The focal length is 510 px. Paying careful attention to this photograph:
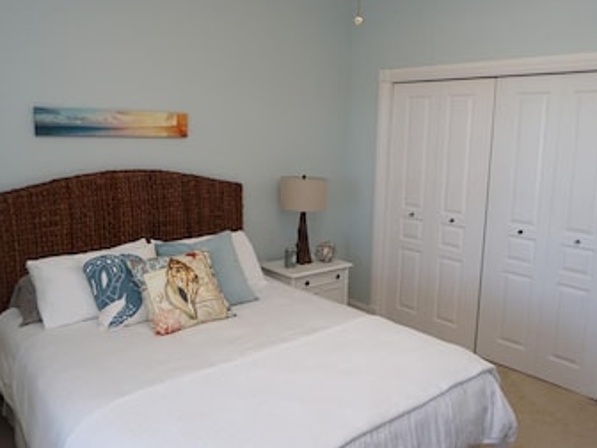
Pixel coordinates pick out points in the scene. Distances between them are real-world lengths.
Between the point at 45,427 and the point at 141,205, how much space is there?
60.6 inches

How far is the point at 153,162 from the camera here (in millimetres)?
3267

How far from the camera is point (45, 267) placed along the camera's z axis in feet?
8.62

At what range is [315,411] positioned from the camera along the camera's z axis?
1.70 m

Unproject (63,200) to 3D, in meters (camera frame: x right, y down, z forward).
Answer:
(-1.25, -0.13, 2.90)

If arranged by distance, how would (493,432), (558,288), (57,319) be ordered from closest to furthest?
(493,432), (57,319), (558,288)

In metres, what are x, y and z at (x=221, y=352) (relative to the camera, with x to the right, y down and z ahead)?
(-0.31, 0.53, 2.17)

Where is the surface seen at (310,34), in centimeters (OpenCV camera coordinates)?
(10, -142, 384)

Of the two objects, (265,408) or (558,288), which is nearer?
(265,408)

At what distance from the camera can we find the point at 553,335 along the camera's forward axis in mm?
3078

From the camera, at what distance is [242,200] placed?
144 inches

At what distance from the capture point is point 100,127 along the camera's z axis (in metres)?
3.01

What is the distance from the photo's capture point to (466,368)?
202 centimetres

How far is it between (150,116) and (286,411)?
2.12 metres

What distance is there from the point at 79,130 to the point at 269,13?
5.01 feet

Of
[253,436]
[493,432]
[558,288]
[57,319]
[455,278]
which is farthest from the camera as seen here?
[455,278]

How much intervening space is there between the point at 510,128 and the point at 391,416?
2.19 metres

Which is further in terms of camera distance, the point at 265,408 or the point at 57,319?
the point at 57,319

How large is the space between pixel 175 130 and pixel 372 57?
5.42 ft

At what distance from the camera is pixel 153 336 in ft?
7.72

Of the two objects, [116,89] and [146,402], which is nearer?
[146,402]

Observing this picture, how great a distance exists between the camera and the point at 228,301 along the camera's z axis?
2.77 metres

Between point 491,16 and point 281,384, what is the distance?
2621 millimetres
